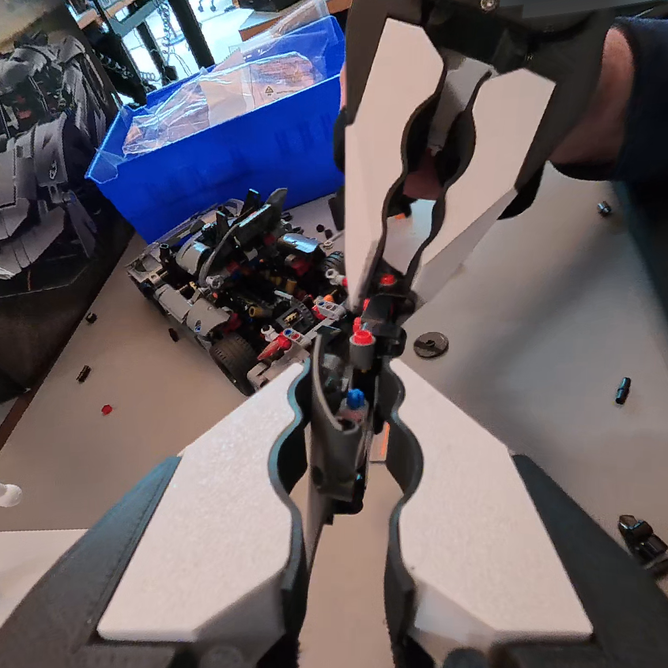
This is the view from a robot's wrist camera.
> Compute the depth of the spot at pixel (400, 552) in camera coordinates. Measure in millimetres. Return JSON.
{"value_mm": 68}
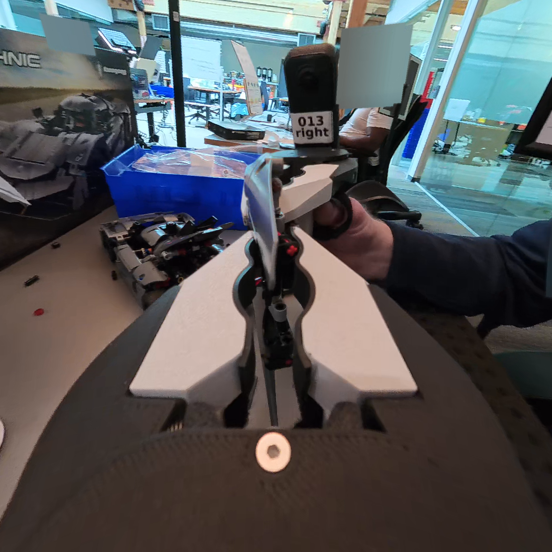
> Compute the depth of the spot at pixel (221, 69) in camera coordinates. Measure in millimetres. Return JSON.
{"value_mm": 4466}
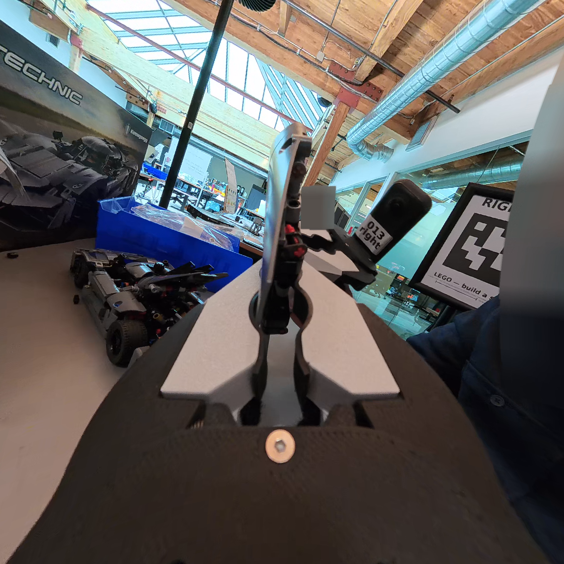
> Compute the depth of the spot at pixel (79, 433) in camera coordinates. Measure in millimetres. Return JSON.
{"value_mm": 175}
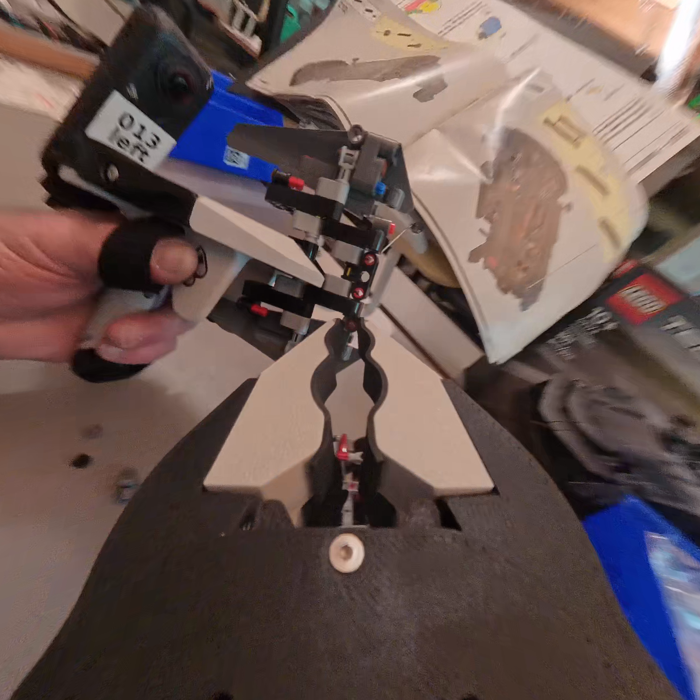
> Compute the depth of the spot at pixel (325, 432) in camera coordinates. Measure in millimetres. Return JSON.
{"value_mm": 76}
